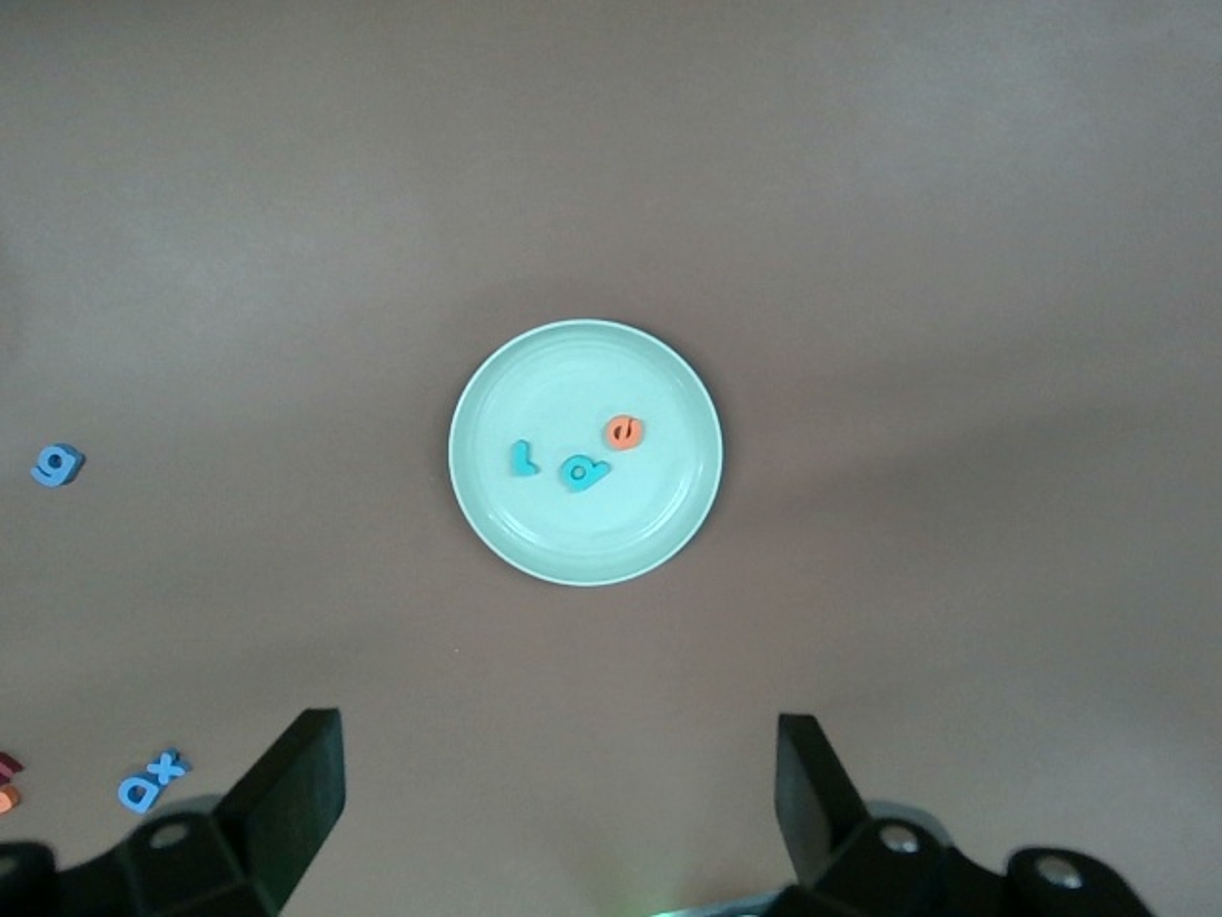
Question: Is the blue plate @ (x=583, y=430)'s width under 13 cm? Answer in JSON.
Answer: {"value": false}

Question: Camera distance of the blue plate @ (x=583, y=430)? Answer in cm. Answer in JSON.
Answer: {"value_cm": 55.6}

